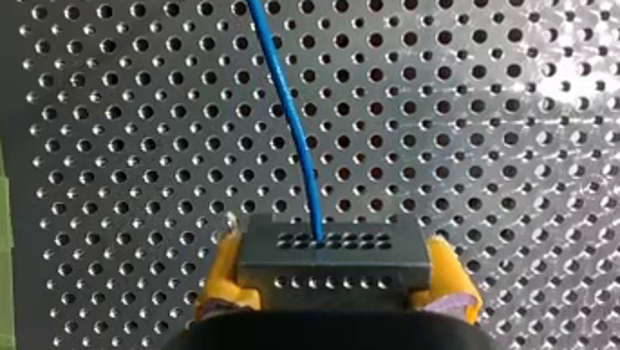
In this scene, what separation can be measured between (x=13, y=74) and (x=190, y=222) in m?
0.139

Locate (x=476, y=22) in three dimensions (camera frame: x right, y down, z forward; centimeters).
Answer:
(9.7, -8.9, 31.4)

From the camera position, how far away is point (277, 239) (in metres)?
0.122

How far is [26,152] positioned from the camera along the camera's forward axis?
1.136 ft

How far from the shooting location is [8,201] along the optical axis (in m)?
0.352

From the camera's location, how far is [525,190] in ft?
1.086

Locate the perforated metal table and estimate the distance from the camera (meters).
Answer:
(528,168), 0.326 meters

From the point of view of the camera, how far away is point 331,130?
33.1cm

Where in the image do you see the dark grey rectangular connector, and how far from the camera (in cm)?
(331, 257), 11.5 cm

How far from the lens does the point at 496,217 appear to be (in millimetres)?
333

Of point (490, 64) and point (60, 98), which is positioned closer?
point (490, 64)

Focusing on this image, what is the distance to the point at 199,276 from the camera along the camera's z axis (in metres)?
0.352

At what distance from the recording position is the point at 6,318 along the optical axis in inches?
14.42

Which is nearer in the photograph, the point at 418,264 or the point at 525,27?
the point at 418,264

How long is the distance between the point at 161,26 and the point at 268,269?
25.2 centimetres

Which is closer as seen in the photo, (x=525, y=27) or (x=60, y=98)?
(x=525, y=27)

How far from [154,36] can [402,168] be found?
0.169m

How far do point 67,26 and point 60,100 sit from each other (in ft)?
0.147

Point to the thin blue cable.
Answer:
(288, 114)

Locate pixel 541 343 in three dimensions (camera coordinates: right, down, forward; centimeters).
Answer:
(14.8, 10.8, 34.4)
